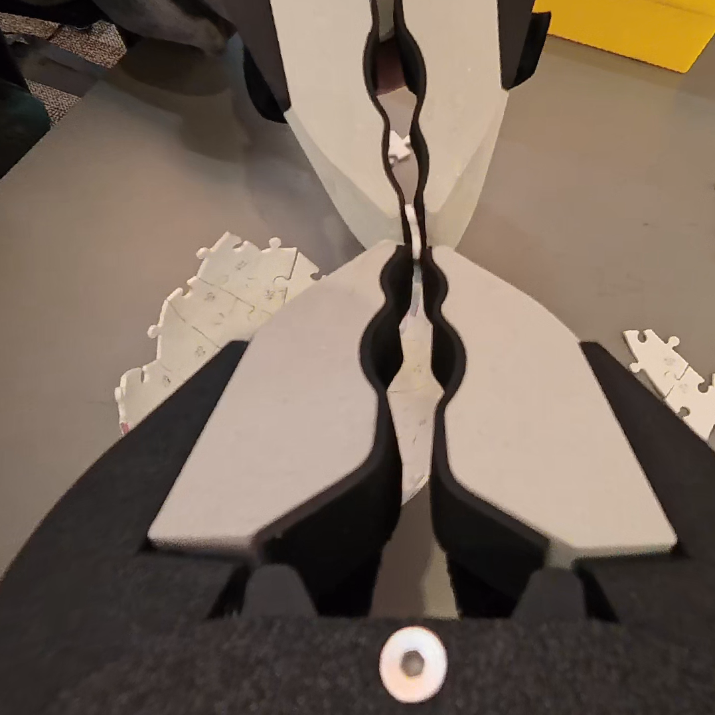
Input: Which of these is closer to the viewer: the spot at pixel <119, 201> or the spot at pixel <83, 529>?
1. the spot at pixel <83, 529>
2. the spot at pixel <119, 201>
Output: 1
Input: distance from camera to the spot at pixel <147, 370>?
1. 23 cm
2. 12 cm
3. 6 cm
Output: 1
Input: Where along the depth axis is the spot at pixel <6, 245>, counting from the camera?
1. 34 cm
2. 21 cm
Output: 1
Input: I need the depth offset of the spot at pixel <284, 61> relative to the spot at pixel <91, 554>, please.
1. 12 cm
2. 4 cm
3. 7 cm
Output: 3
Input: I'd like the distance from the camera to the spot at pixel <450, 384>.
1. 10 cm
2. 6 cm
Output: 1
